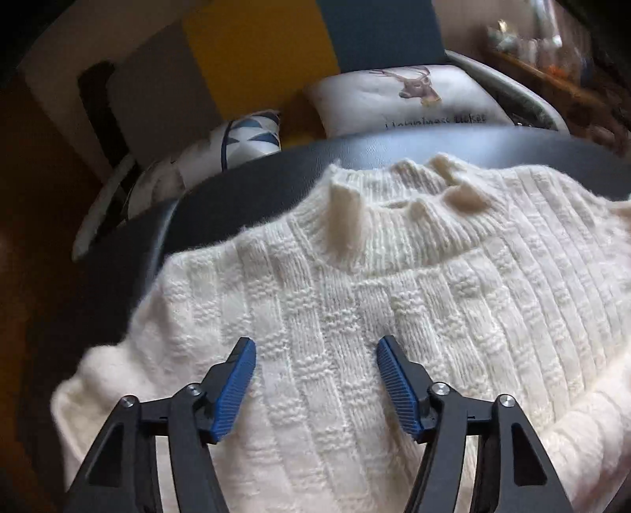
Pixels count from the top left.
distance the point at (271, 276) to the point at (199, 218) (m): 0.145
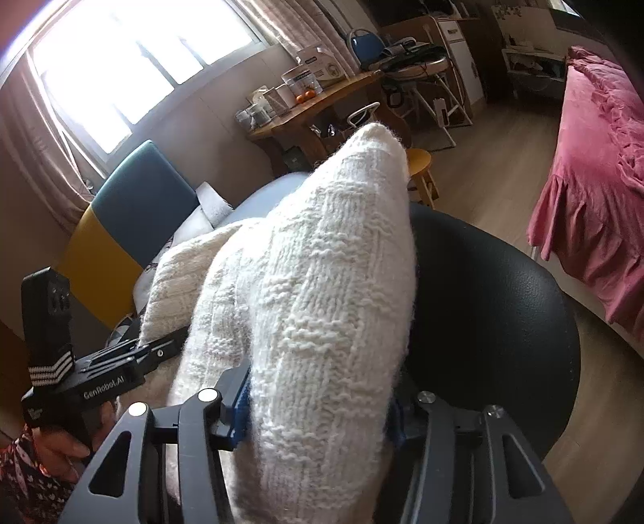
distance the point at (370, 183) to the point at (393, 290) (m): 0.052
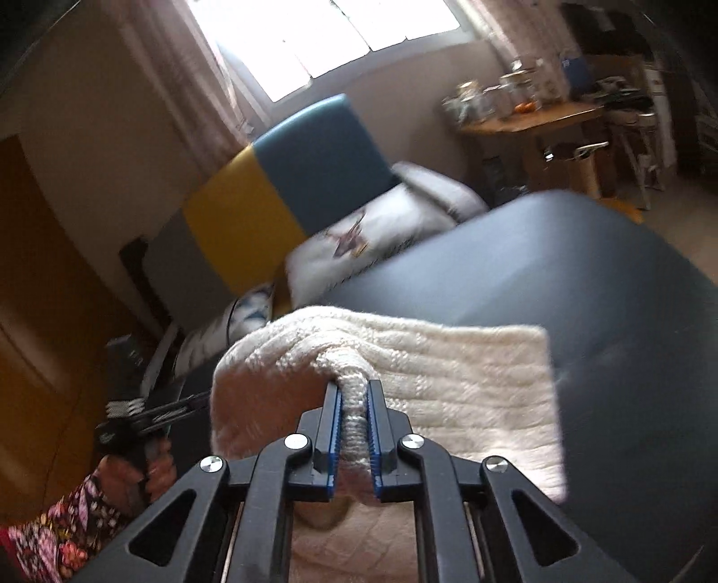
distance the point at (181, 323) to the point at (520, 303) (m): 1.296
